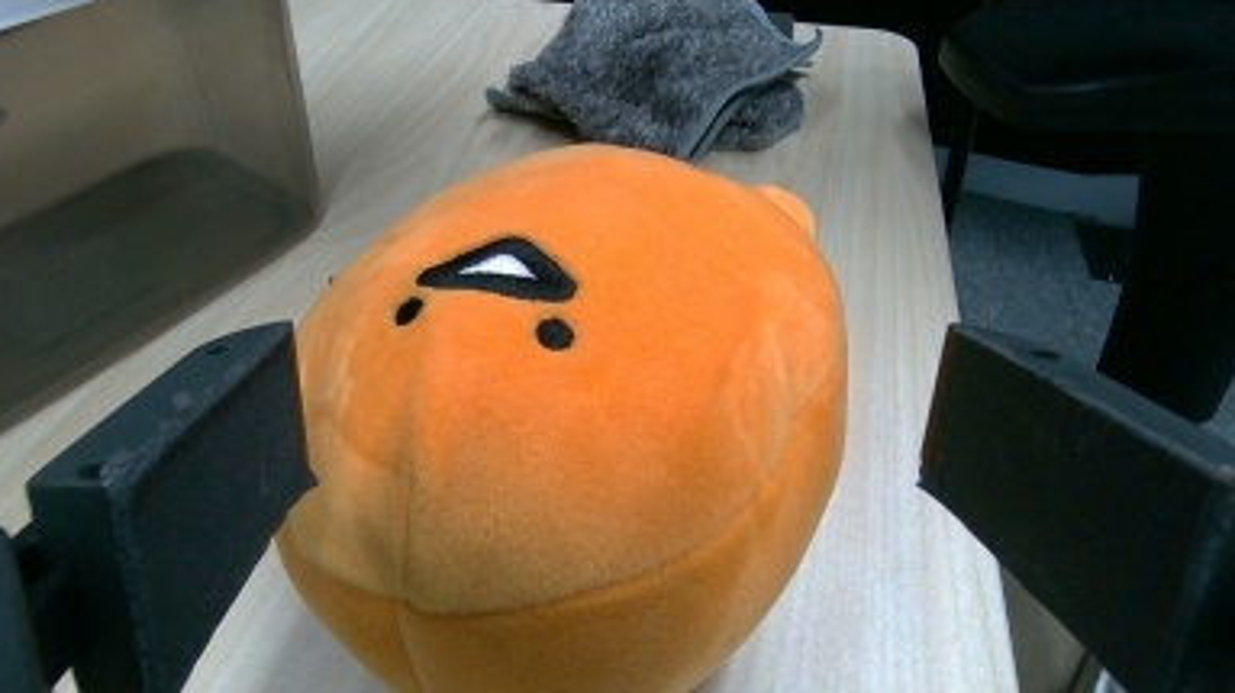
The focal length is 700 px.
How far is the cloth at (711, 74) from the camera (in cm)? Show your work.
True size ≈ 13.3 cm
Edge pixels: (550, 42), (800, 92)
Apparent size = sqrt((800 - 550)^2 + (92 - 42)^2) = 255 px
Distance = focal length * true size / apparent size = 700 * 13.3 / 255 = 36.5 cm
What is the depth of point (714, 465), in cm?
10.4
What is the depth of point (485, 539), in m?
0.099
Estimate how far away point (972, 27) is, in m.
0.319
